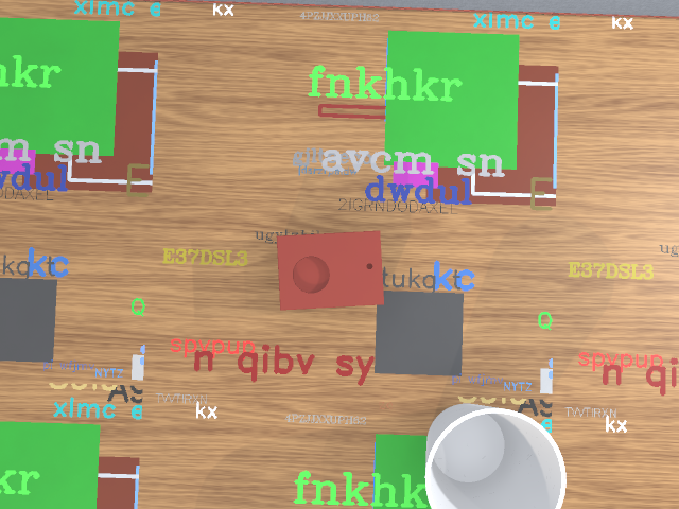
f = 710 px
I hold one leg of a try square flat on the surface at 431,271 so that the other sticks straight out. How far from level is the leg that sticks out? around 90°
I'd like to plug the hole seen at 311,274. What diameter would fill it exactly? around 2.7 centimetres
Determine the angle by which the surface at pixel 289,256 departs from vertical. around 90°
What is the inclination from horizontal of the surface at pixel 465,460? around 0°
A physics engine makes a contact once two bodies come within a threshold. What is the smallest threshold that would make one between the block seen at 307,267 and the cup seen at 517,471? around 9.1 centimetres
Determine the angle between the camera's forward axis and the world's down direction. around 3°
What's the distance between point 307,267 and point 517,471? around 21.4 centimetres
